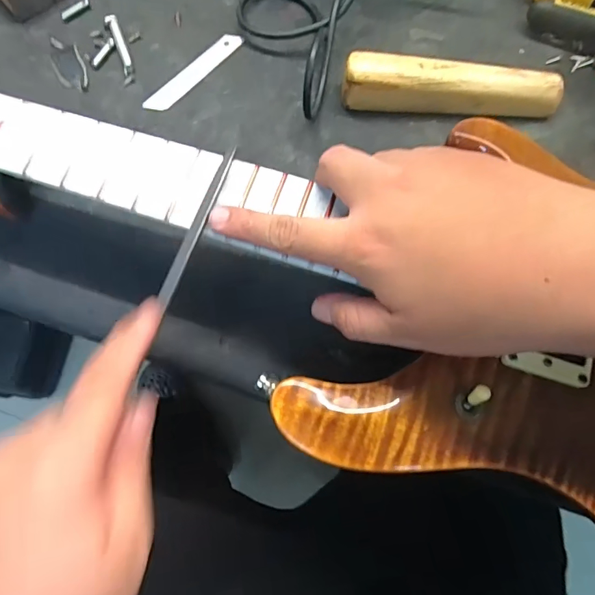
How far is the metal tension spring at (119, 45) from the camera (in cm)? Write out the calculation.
Opposite edges: (109, 15), (132, 82)
True size ≈ 6.1 cm
Size in pixels = √((132 − 109)² + (82 − 15)²) = 71 px
Focal length ≈ 440 px
Depth = focal length × true size / size in pixels = 440 × 6.1 / 71 = 37.8 cm
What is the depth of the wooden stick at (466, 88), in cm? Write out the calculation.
Opposite edges: (343, 78), (564, 92)
True size ≈ 17.5 cm
Size in pixels = √((564 − 343)² + (92 − 78)²) = 221 px
Depth = focal length × true size / size in pixels = 440 × 17.5 / 221 = 34.8 cm
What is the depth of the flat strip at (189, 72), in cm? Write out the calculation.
Opposite edges: (150, 109), (240, 36)
True size ≈ 9.9 cm
Size in pixels = √((240 − 150)² + (109 − 36)²) = 116 px
Depth = focal length × true size / size in pixels = 440 × 9.9 / 116 = 37.6 cm
